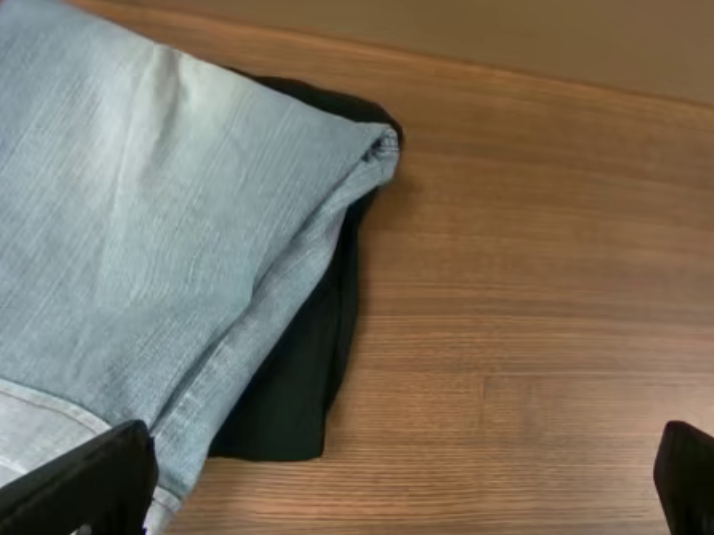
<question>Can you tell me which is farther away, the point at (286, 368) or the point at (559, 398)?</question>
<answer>The point at (559, 398)</answer>
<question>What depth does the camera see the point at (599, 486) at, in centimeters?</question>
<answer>Approx. 36.9 cm</answer>
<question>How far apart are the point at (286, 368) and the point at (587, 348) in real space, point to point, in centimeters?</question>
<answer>Approx. 23.9 cm</answer>
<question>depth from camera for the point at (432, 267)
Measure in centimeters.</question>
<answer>Approx. 40.4 cm</answer>
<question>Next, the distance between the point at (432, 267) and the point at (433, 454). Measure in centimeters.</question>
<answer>Approx. 13.8 cm</answer>
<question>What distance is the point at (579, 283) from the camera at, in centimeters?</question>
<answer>Approx. 41.4 cm</answer>
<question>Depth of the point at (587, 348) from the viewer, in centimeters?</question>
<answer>Approx. 39.8 cm</answer>
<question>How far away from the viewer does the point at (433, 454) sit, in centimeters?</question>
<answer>Approx. 36.3 cm</answer>
